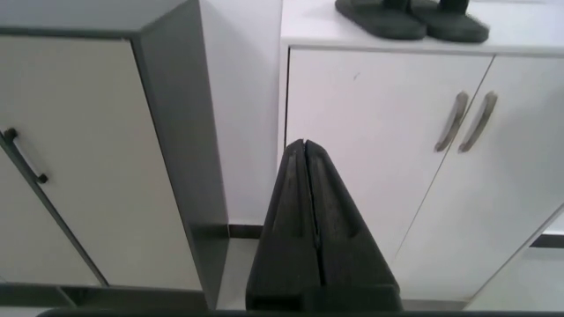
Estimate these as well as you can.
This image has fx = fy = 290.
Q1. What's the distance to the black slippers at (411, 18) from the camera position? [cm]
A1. Around 36.6cm.

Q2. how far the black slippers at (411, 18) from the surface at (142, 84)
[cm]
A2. Approximately 36.0cm.

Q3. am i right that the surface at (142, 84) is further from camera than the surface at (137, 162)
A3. no

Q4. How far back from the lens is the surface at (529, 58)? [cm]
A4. Depth: 35.0cm.

